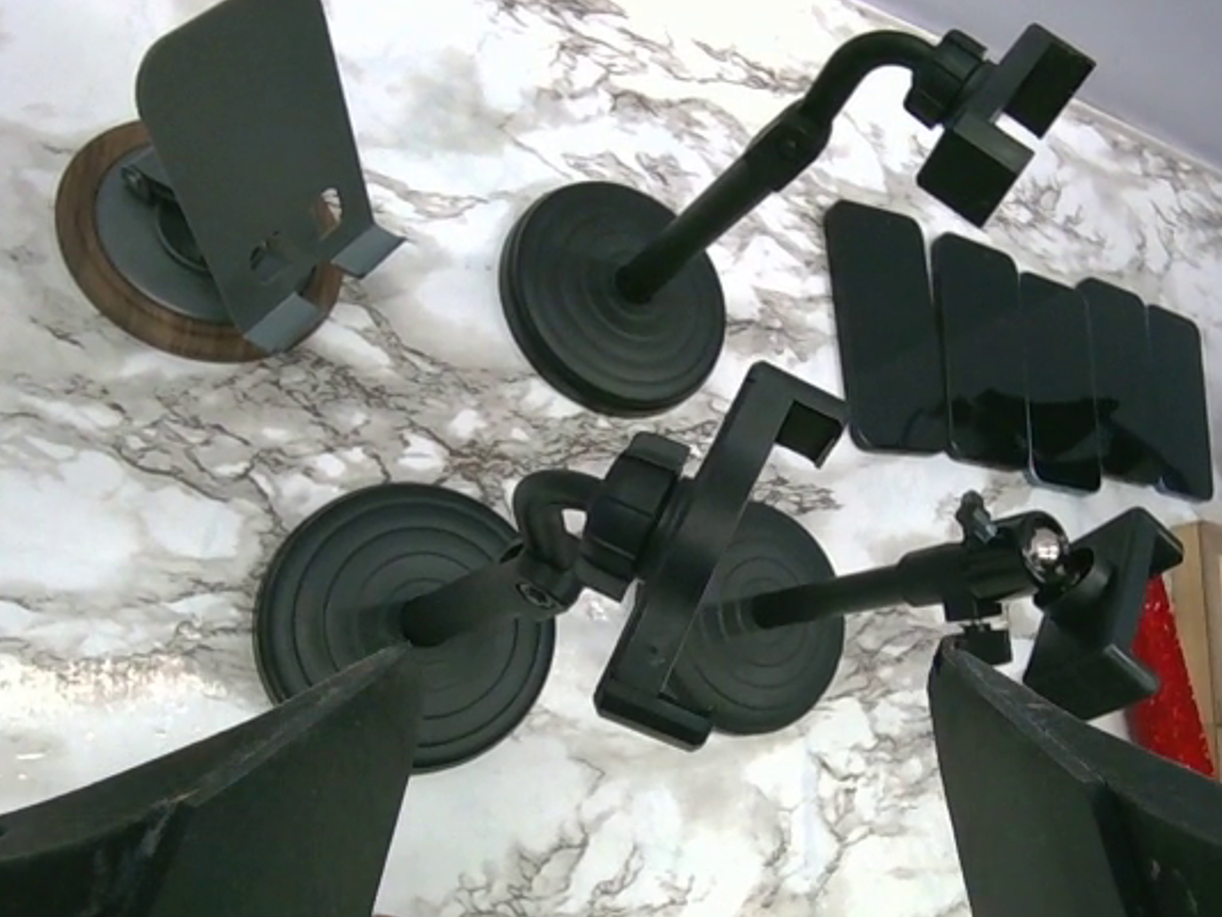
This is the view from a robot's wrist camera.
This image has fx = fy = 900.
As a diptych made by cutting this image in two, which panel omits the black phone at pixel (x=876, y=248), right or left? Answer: Left
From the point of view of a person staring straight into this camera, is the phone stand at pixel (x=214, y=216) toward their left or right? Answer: Right
